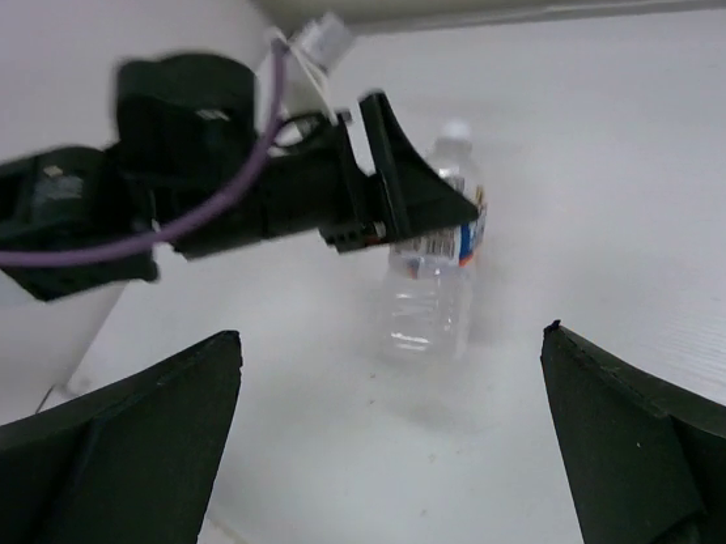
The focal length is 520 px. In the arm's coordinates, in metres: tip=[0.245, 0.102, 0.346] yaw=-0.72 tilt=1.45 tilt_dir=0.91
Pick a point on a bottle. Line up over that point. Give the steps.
Bottle: pixel (425, 319)
Going straight down, the gripper lands at: (596, 496)
Error right in the picture ≈ -0.099 m
Error up in the picture ≈ 0.137 m
Picture right, in the arm's axes = (cos(yaw), sin(yaw)) = (cos(-0.72), sin(-0.72)) = (0.752, -0.659)
Picture up, in the arm's axes = (-sin(yaw), cos(yaw)) = (0.659, 0.752)
Move = error right × picture right + error up × picture up = -0.099 × (0.752, -0.659) + 0.137 × (0.659, 0.752) = (0.016, 0.168) m
Target = tip + move = (0.245, 0.102) + (0.016, 0.168) = (0.261, 0.270) m
Length of the move = √(0.016² + 0.168²) = 0.169 m
Lined up already (within 0.02 m)? 0.169 ≥ 0.02, so no
